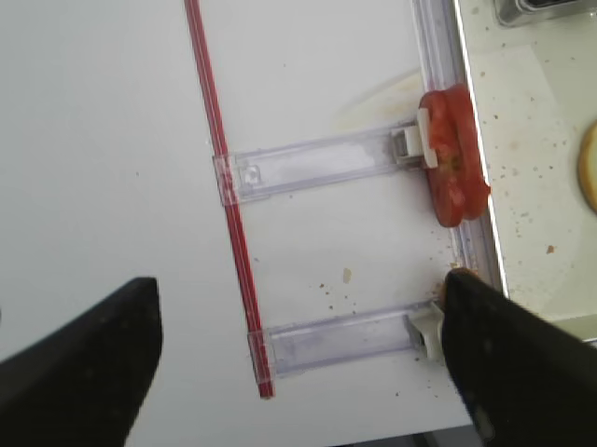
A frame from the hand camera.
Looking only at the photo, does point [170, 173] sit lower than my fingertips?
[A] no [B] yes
[A]

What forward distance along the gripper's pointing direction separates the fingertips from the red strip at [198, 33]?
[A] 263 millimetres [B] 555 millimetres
[A]

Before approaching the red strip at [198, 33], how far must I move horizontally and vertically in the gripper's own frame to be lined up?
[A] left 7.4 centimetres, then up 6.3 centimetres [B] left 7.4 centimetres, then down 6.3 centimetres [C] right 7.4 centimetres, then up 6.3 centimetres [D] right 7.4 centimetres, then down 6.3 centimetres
[A]

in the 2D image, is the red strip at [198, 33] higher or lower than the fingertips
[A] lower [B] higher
[B]

